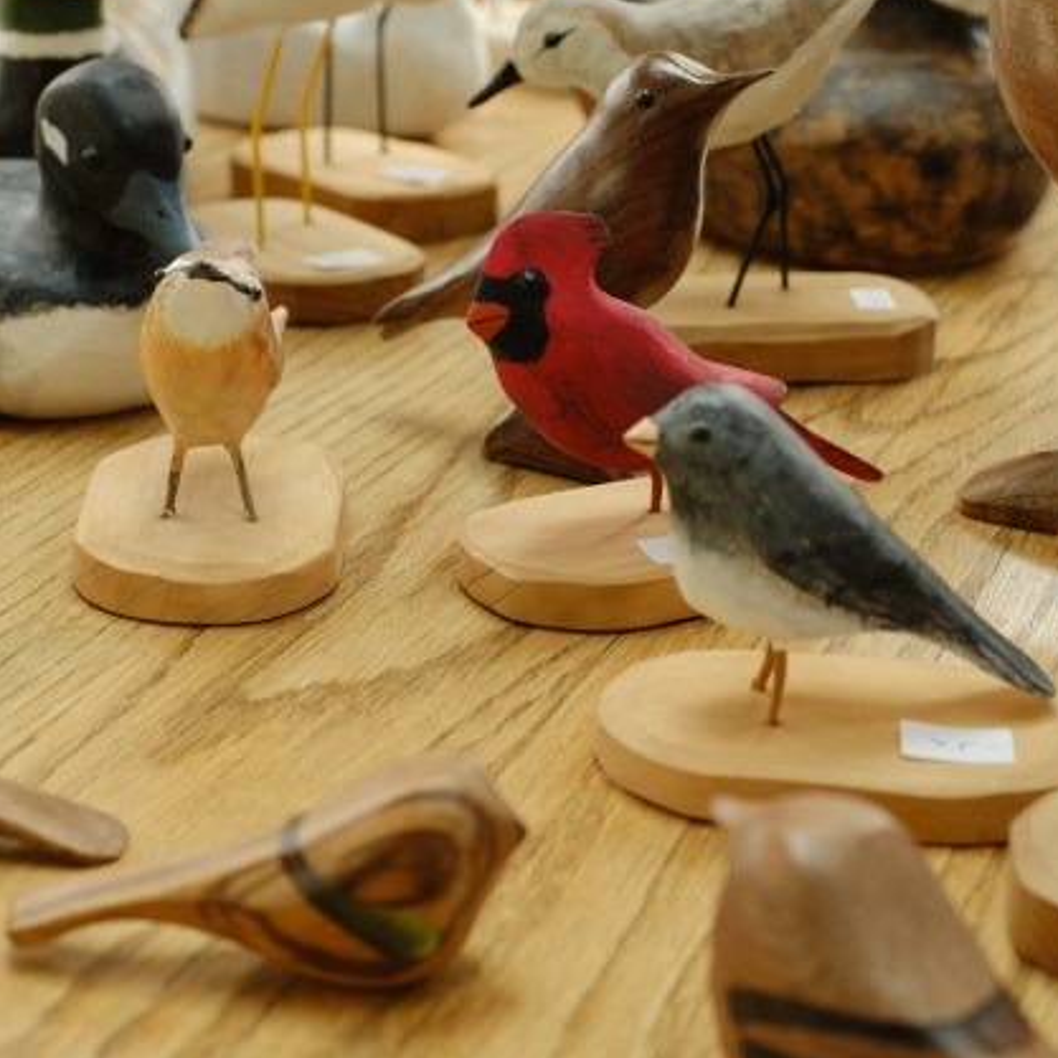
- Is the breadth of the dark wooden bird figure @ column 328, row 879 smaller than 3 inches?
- yep
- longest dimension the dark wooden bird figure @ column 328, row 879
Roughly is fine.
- ~5 inches
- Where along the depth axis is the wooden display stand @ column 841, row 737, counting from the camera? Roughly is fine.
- ~34 inches
